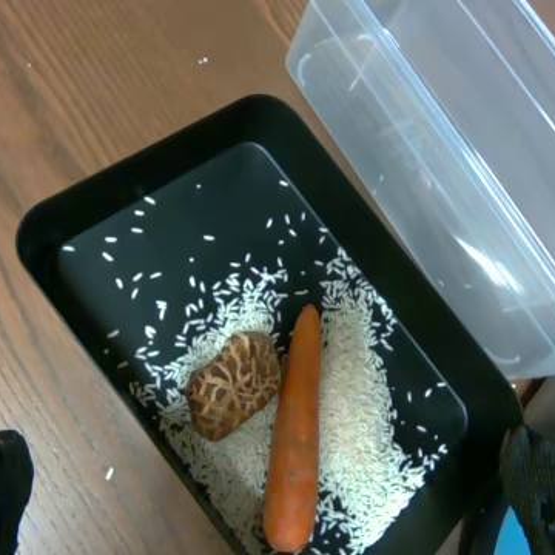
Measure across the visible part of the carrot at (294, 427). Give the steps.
Real size ≈ 2.4 cm
Endpoints: (275, 426), (318, 430)
Size in pixels = √((318 − 275)² + (430 − 426)²) = 43 px
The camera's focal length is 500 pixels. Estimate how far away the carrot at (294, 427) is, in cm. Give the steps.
Depth = focal length × real size / size in pixels = 500 × 2.4 / 43 = 27.9 cm
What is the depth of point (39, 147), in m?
0.306
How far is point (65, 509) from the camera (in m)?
0.256
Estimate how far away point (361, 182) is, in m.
0.372
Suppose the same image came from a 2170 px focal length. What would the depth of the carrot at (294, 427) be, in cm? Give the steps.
Depth = focal length × real size / size in pixels = 2170 × 2.4 / 43 = 121.1 cm
